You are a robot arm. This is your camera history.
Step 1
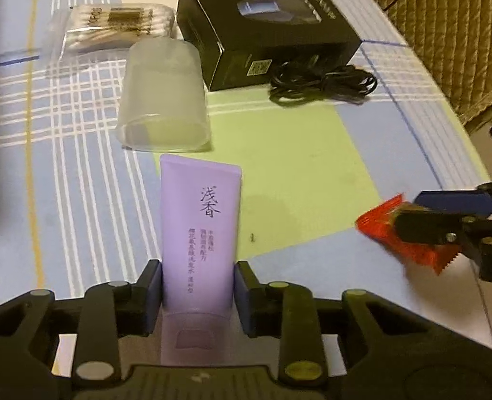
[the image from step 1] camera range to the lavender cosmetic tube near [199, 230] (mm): 137
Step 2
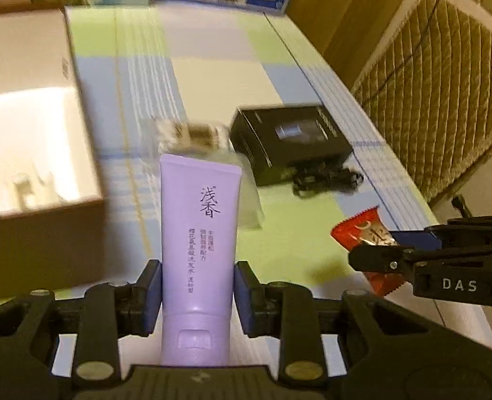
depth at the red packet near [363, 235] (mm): 241
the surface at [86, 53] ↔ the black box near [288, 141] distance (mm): 288
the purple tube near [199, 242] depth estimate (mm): 140
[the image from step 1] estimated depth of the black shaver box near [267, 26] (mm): 222
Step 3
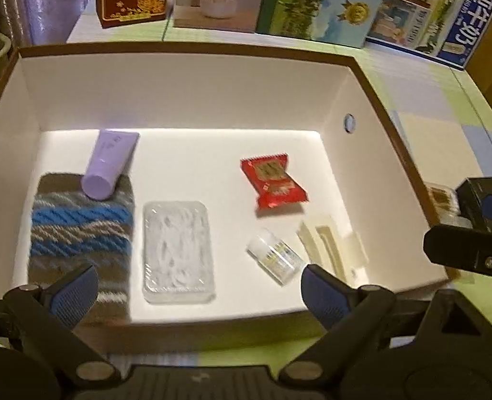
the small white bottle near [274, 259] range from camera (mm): 303
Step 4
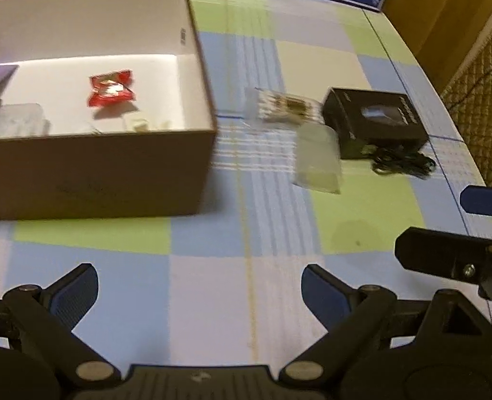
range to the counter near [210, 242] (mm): 319
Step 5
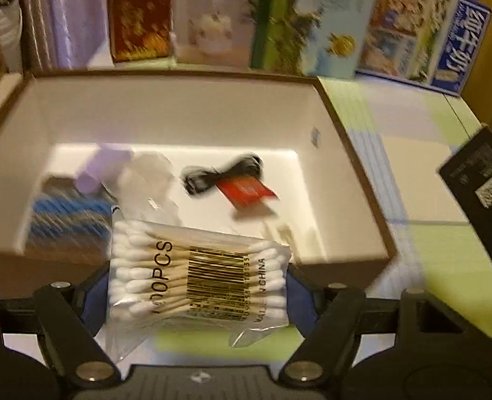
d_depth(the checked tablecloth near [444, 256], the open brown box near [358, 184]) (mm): 93
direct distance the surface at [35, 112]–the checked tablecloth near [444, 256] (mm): 526
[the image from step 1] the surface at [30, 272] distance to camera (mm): 156
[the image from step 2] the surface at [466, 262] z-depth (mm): 164
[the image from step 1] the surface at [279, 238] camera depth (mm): 207
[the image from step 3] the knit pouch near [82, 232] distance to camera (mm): 276
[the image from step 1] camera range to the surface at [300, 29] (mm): 232
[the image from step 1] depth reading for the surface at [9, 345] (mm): 58
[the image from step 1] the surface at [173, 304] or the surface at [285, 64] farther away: surface at [285, 64]
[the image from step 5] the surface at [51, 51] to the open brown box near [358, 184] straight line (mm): 1587
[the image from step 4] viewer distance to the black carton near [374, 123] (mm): 393
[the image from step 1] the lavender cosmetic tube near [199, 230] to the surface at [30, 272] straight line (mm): 97
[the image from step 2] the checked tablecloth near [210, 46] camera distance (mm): 506
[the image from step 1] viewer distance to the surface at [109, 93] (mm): 215
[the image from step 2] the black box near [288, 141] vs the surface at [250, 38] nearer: black box near [288, 141]
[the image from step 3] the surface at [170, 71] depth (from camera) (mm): 317
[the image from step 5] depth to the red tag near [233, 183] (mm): 393
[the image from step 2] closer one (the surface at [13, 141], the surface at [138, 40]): surface at [13, 141]
